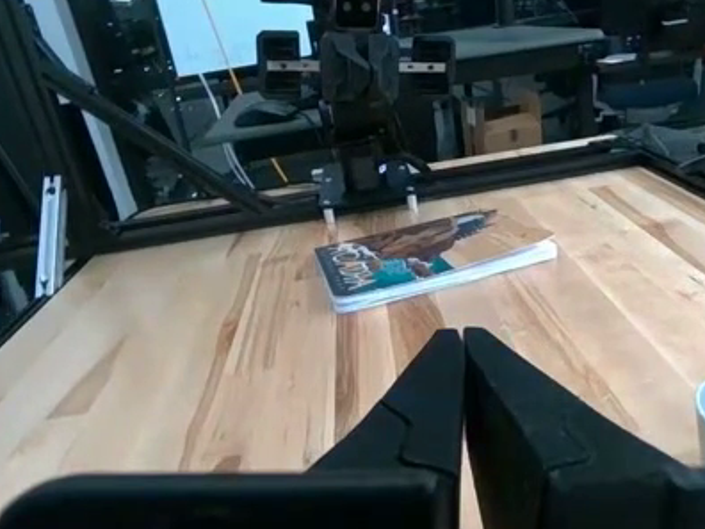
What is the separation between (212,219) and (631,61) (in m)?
2.02

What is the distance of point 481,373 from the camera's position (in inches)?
3.28

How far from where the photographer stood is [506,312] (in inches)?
17.76

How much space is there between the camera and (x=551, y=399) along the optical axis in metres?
0.07

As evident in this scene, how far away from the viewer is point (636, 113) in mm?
3402

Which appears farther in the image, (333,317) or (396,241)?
(396,241)

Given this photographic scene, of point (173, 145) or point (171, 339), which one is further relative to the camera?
point (173, 145)

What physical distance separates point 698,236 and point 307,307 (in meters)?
0.37

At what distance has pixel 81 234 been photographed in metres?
0.74

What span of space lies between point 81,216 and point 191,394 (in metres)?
0.40

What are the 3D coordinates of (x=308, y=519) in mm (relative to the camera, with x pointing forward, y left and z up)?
(35, 3, -15)

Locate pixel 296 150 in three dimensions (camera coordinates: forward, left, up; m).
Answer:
(1.069, 0.100, 0.210)

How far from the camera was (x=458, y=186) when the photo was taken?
73.1cm

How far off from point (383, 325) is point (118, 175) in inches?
135.18

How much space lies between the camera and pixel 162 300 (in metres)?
0.59

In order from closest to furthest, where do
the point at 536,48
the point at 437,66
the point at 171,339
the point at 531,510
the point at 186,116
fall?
the point at 531,510
the point at 171,339
the point at 437,66
the point at 536,48
the point at 186,116

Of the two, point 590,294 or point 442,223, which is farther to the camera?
point 442,223

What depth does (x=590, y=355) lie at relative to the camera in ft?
1.25

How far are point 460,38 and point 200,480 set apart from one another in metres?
1.43

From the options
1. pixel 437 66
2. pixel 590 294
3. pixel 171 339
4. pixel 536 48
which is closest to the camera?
pixel 590 294

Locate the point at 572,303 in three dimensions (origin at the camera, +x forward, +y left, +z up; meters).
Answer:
(0.446, -0.176, -0.031)

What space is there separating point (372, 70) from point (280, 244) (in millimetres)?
236

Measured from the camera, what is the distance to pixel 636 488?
0.04m
